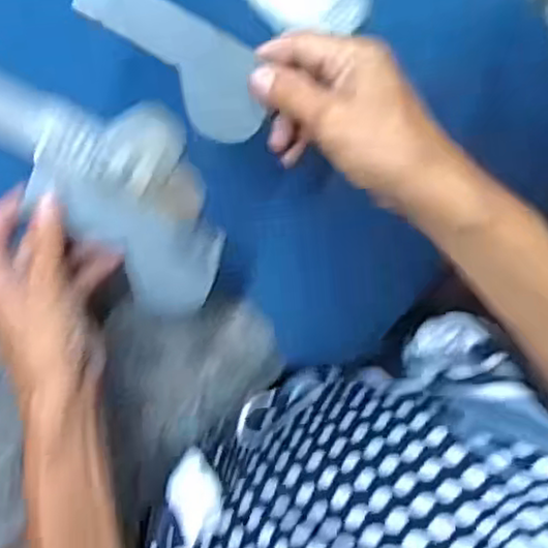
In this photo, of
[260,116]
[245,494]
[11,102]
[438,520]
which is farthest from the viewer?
[11,102]

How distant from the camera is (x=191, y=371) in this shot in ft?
1.735

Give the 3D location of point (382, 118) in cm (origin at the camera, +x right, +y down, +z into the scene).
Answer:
(5.8, -8.4, 39.5)

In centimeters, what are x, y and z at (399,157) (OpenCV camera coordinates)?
(6.8, -6.3, 40.0)

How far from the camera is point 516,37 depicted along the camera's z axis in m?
0.517

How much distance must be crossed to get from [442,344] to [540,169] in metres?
0.147

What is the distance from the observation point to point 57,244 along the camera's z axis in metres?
0.438

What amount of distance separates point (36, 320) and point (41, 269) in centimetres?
3.2

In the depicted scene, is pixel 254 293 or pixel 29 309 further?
pixel 254 293

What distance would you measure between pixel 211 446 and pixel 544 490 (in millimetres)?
213

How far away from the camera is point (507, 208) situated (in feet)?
1.300

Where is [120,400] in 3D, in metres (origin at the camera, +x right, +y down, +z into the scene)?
(-0.114, 0.094, 0.528)

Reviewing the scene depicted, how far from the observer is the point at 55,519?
401 millimetres

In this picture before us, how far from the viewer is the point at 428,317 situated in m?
0.598

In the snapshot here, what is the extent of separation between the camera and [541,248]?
0.399 metres

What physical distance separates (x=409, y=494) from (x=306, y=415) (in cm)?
10.4

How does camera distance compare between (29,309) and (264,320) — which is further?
(264,320)

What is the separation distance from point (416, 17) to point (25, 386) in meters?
0.364

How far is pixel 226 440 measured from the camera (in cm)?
46.6

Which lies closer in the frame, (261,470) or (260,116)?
(261,470)

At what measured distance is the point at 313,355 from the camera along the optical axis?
1.752ft

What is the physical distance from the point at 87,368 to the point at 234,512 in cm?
12.8

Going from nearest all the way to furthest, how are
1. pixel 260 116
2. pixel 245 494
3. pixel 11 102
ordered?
pixel 245 494 → pixel 260 116 → pixel 11 102
